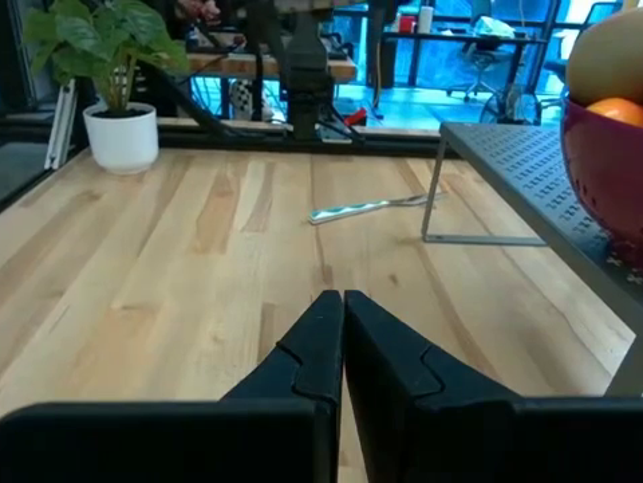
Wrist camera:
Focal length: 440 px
Q1. Distance of the spot at x=344, y=66 from camera < 200 centimeters? Answer yes or no.
A1. yes

Q2. please estimate depth for the spot at x=560, y=324
Answer in centimetres.
A2. 39.3

Q3. i need the depth for the spot at x=164, y=149
Answer in centimetres.
A3. 72.6

Q4. What is the Euclidean distance between the spot at x=560, y=324 and the spot at x=11, y=161 (centimetres)?
A4. 75.3

Q5. Please report how much more distance separates the camera from the spot at x=11, y=161 than from the spot at x=40, y=195. Answer in centimetres.
A5. 9.6

Q6. Give me the range from the camera to the spot at x=6, y=400. Answer in centimetres.
A6. 28.1

Q7. How far do you reckon the spot at x=344, y=66 is from the spot at x=6, y=400 (centimetres)?
A7. 162.4

